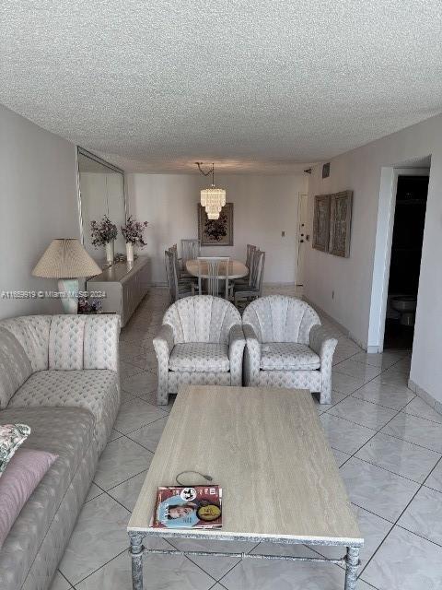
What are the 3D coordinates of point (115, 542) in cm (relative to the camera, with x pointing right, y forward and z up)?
(-50, 191, -117)

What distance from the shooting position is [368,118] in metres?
3.29

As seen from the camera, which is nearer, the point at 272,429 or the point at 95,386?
the point at 272,429

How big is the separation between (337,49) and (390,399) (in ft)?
8.86

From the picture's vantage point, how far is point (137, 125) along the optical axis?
3.57 metres

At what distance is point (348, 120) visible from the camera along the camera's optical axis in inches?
132

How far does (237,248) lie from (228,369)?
558 cm

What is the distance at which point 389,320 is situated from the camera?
566cm

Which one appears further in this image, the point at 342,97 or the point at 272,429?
the point at 342,97

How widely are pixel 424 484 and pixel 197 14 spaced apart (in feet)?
8.69

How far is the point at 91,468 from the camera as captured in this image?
2232 mm

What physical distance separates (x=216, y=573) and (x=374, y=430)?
5.33ft

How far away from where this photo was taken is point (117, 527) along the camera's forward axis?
200 cm

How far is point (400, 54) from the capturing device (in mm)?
1952

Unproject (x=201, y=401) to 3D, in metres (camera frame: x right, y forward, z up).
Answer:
(-0.12, 2.48, -0.66)

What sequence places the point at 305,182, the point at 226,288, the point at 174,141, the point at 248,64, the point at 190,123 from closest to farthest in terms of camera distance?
the point at 248,64
the point at 190,123
the point at 174,141
the point at 226,288
the point at 305,182

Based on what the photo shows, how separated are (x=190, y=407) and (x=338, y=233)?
3.73 metres

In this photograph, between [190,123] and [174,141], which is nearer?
[190,123]

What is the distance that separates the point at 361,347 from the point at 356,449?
84.7 inches

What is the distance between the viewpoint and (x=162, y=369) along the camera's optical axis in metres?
3.20

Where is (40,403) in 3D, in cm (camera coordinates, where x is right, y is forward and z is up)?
(-106, 237, -64)

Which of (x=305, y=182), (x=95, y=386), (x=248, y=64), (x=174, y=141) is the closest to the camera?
(x=248, y=64)

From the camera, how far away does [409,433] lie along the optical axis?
2875mm
